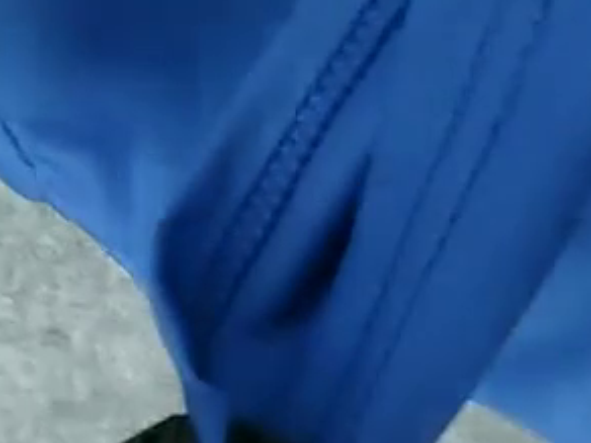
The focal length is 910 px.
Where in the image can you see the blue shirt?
[426,124]

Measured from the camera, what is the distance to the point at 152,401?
0.220 metres

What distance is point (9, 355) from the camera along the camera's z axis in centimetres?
22.3

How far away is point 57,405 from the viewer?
224mm

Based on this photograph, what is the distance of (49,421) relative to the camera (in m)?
0.226

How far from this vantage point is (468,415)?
21.0 cm

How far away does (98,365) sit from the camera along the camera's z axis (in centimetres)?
22.0
